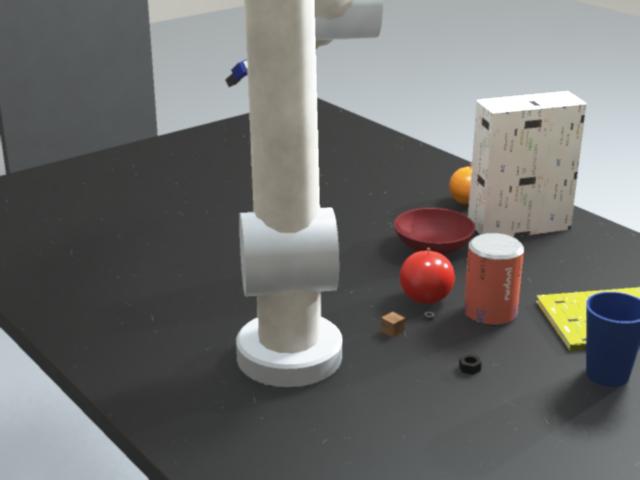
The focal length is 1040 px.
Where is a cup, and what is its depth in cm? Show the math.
Position in the image: (612, 337)
Edges: (613, 291), (613, 386)
Size in pixels = 386 - 291 = 95 px
Real size ≈ 11.9 cm
Depth = focal length * real size / size in pixels = 1040 * 11.9 / 95 = 130.3 cm
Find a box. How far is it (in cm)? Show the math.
Position in the image: (525, 163)
Edges: (521, 235), (531, 95)
Size in pixels = sqrt((531 - 521)^2 + (235 - 95)^2) = 140 px
Real size ≈ 22.7 cm
Depth = focal length * real size / size in pixels = 1040 * 22.7 / 140 = 168.6 cm
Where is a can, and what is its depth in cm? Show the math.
Position in the image: (493, 279)
Edges: (488, 325), (497, 234)
Size in pixels = sqrt((497 - 488)^2 + (325 - 234)^2) = 91 px
Real size ≈ 12.5 cm
Depth = focal length * real size / size in pixels = 1040 * 12.5 / 91 = 142.9 cm
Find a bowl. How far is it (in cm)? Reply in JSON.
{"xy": [434, 230], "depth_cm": 168.8}
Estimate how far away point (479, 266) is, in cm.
140.5
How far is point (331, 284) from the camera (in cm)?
127.0
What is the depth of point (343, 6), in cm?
137.3
